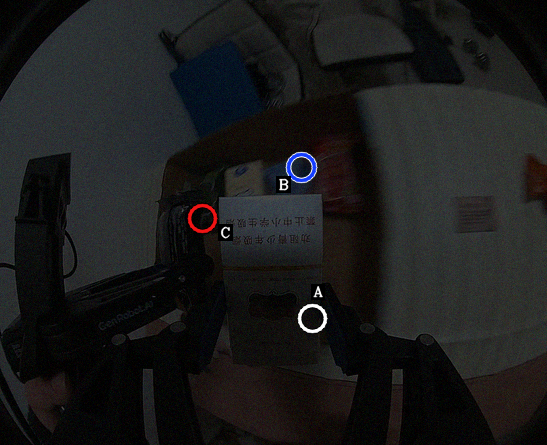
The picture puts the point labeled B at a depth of 0.283m.
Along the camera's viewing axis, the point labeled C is 0.364m out.
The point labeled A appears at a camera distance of 0.114m.
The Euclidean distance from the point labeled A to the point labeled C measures 0.299m.
